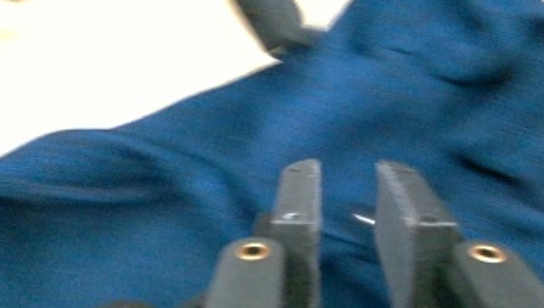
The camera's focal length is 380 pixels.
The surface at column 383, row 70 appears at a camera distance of 0.19 m.
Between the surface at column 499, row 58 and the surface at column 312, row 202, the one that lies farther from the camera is the surface at column 499, row 58.
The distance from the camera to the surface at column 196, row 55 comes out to 0.26 m.
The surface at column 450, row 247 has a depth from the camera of 0.07 m.
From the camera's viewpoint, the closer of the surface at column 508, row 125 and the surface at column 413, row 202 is the surface at column 413, row 202.
